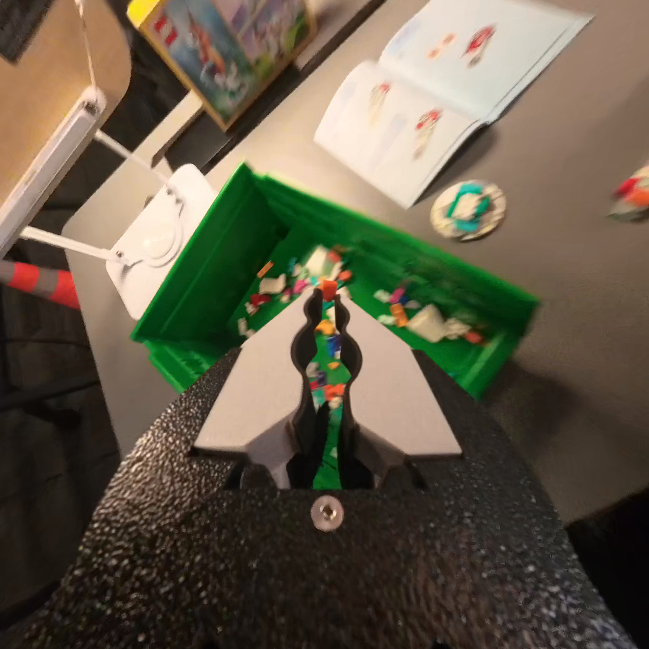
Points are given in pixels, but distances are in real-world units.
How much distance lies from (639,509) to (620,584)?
3.65 inches

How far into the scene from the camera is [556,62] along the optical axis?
10.98 inches

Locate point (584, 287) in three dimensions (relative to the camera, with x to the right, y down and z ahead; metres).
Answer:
(0.230, -0.033, 0.241)

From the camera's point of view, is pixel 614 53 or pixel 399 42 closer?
pixel 614 53

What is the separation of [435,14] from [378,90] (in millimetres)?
130

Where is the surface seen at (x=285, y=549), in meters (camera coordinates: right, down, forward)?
(-0.007, 0.037, 0.045)

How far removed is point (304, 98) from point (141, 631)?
50.4 cm

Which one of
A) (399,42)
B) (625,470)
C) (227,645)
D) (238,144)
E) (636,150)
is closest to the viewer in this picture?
(227,645)

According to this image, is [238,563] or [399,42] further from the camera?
[399,42]

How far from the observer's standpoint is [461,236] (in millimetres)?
279

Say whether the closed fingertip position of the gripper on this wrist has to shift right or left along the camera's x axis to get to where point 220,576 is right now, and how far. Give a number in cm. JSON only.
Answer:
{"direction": "left", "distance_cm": 1.6}

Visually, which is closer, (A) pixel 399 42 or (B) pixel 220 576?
(B) pixel 220 576

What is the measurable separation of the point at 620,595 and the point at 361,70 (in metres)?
0.641

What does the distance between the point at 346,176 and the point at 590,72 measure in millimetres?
252

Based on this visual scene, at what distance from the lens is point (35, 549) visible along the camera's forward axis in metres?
1.453

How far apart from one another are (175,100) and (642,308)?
2.344 m

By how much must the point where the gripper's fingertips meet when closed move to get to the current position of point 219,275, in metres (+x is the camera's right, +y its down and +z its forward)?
(-0.122, -0.042, 0.163)

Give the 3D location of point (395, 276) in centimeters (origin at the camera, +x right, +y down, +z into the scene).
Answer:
(7.1, -4.8, 26.9)

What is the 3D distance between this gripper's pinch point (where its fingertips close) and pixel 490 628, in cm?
13.0

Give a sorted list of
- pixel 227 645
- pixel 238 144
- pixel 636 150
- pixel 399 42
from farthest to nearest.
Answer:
pixel 238 144
pixel 399 42
pixel 636 150
pixel 227 645

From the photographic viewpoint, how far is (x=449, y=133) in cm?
28.2

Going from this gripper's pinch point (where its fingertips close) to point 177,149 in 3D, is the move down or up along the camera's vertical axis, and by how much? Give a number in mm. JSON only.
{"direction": "up", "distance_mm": 281}

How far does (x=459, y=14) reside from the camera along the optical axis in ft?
1.057

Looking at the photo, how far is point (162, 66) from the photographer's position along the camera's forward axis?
71.61 inches

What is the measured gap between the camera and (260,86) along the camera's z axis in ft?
1.333

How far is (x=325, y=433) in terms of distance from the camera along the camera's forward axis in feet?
0.926

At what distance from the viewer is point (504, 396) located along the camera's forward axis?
0.812ft
